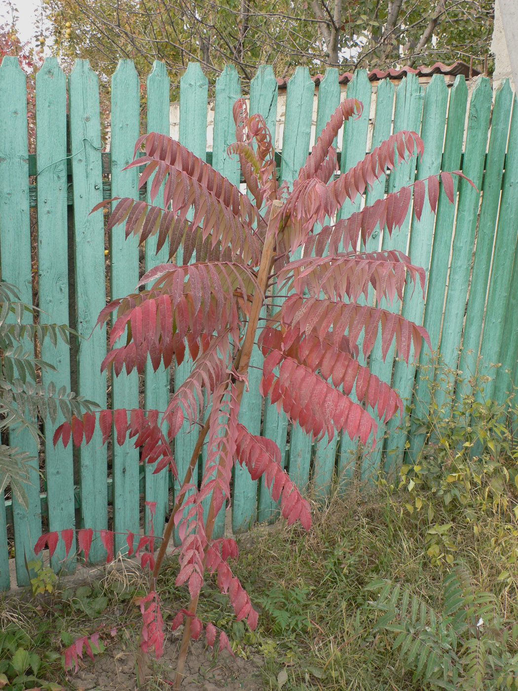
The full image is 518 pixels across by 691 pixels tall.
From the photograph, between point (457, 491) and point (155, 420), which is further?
point (457, 491)

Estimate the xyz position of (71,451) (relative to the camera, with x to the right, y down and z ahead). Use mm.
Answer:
(-952, 537, 2678)

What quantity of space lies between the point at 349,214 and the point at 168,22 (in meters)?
7.92

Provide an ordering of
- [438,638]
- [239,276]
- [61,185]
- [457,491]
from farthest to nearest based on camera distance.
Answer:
[457,491]
[61,185]
[438,638]
[239,276]

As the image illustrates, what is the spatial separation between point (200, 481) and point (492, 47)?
4.60 m

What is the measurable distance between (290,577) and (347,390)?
138 centimetres

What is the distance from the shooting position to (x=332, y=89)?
284cm

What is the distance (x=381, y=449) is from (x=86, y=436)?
6.91 feet

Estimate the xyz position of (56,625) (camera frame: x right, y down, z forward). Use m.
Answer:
(-0.92, 1.27, 2.40)

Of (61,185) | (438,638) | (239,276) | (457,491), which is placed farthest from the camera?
(457,491)

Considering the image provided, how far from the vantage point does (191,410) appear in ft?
5.12

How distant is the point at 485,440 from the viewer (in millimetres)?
3092

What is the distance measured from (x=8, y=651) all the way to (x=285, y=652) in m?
1.17

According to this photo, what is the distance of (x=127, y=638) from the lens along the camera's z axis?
2.33 meters

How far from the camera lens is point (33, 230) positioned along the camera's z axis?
10.8ft

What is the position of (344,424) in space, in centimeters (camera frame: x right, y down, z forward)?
(29, 27, 178)

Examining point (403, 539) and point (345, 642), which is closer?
point (345, 642)

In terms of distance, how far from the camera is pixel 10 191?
2.35m

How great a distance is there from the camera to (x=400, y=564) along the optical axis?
8.71 ft

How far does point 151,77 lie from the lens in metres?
2.45

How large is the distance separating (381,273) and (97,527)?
83.9 inches

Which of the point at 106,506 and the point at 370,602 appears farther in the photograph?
the point at 106,506

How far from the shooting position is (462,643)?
221cm
